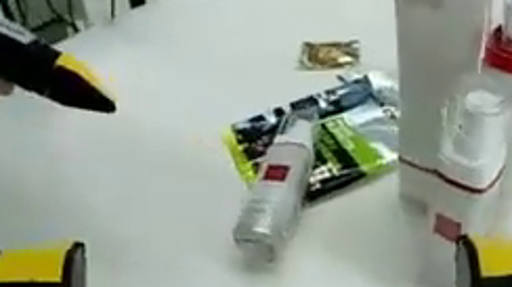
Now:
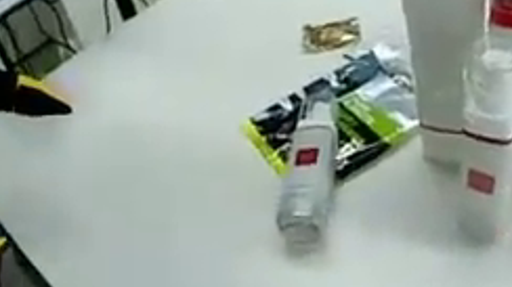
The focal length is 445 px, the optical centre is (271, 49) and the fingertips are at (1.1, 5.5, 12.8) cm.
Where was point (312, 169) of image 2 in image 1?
[278, 186]
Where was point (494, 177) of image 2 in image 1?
[460, 225]
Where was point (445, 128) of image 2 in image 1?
[421, 166]
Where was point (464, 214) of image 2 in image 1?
[429, 260]
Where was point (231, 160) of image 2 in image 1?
[205, 165]
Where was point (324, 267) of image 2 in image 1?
out of view
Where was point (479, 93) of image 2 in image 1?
[458, 134]
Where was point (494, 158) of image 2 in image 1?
[463, 205]
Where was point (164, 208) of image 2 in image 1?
[131, 202]
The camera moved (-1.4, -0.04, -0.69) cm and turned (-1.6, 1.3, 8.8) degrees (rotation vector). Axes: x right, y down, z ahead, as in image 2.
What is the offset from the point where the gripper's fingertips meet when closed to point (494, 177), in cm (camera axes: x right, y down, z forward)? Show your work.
Match in image 1: (460, 225)
Lens distortion: noticeable, but triangulation still works here
With the camera's turn undone = (460, 225) rotated by (1.6, -1.3, -8.8) degrees = (470, 180)
Shift in x = 470 - 494 = -24 px
Pixels from centre = 470 - 271 = 199 px
Depth = (focal length * move right - pixels from centre * move ahead) / shift = (445 * (-1.4) - 199 * (-0.69)) / (-24) = (-623 - (-137.31)) / (-24) = -485.69 / (-24) = 20.2 cm
Right of the camera ~ 11.5 cm
Down from the camera ~ 6.6 cm
Offset = (right, down, depth) - fingertips = (11.5, 6.6, 20.2) - (1.1, 5.5, 12.8) = (10.4, 1.1, 7.4) cm
Would the fingertips close on that exact spot? no
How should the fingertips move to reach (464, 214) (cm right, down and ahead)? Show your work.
Match in image 1: (429, 260)
Lens distortion: too large to triangulate
Depth by eye ~ 22.1 cm
Right of the camera ~ 10.9 cm
Down from the camera ~ 9.3 cm
Offset = (right, down, depth) - fingertips = (10.9, 9.3, 22.1) - (1.1, 5.5, 12.8) = (9.8, 3.8, 9.3) cm
Would the fingertips close on that exact spot? no
